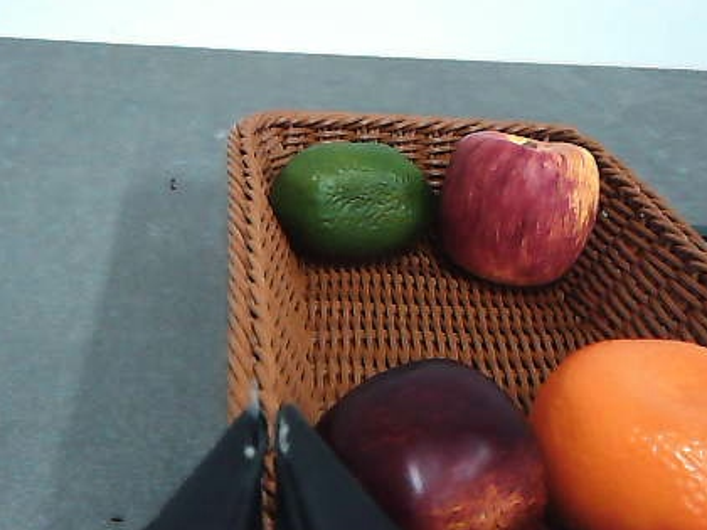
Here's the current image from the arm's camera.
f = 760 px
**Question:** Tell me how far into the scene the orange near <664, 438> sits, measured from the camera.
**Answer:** 21.3 centimetres

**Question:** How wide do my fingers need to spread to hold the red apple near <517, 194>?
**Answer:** 6.8 centimetres

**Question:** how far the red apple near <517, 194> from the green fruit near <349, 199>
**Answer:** 7.4 centimetres

